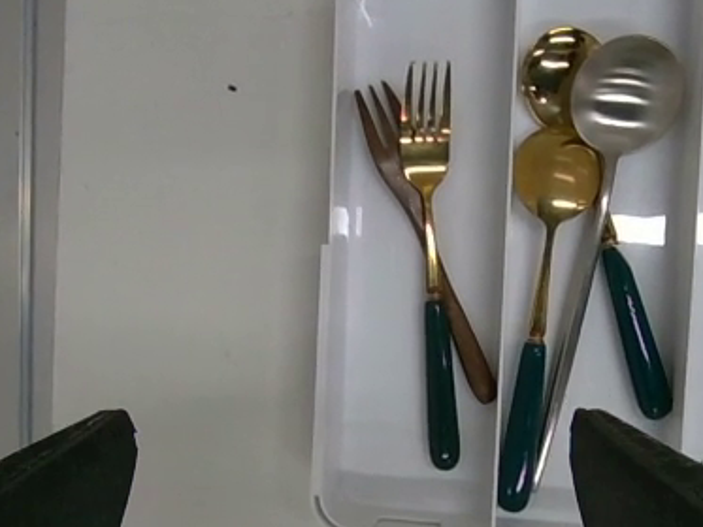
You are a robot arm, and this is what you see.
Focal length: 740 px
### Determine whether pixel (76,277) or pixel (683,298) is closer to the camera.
Pixel (683,298)

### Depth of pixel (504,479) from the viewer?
34.2 centimeters

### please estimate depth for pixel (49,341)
41.3 centimeters

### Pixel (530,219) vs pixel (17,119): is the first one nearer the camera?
Yes

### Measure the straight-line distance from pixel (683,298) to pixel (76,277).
31.0 centimeters

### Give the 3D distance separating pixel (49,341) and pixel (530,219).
26.8 centimeters

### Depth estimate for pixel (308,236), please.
38.1 centimeters

